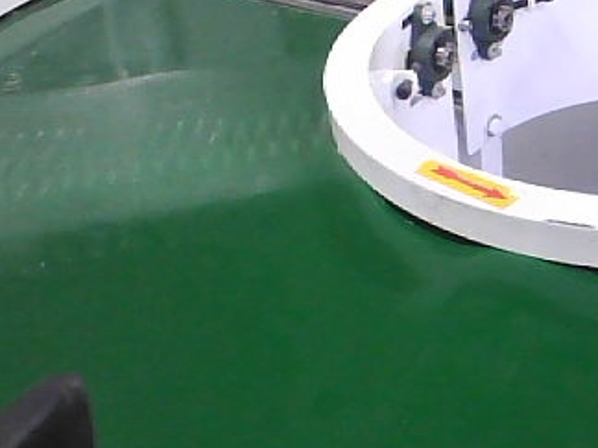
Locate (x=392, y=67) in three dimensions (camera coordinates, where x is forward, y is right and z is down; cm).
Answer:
(87.8, 9.1, -15.3)

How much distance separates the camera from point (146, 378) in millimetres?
580

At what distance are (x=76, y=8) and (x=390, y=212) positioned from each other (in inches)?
25.24

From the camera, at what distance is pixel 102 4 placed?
114.5 cm

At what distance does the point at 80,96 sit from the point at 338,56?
27.9cm

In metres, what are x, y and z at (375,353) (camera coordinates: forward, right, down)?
(0.559, 0.047, 0.080)

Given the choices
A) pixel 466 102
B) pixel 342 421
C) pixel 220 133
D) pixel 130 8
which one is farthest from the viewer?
pixel 130 8

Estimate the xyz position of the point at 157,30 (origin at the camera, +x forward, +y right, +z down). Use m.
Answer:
(1.054, -0.159, -0.221)

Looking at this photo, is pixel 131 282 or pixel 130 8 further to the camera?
pixel 130 8

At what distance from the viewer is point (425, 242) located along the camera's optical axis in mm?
637

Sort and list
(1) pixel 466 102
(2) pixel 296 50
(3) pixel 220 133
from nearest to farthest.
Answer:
(3) pixel 220 133 < (2) pixel 296 50 < (1) pixel 466 102

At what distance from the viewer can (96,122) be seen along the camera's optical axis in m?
0.883

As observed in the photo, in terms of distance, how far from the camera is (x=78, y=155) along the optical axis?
32.91 inches

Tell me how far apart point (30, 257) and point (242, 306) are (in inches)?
7.59

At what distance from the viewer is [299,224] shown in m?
0.685

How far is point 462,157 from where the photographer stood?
1064mm

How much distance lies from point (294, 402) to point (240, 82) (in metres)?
0.444

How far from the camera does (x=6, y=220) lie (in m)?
0.765

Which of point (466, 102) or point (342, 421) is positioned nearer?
point (342, 421)

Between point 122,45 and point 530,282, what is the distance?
61.5cm

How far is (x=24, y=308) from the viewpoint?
66.3 centimetres

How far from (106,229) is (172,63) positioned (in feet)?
0.973
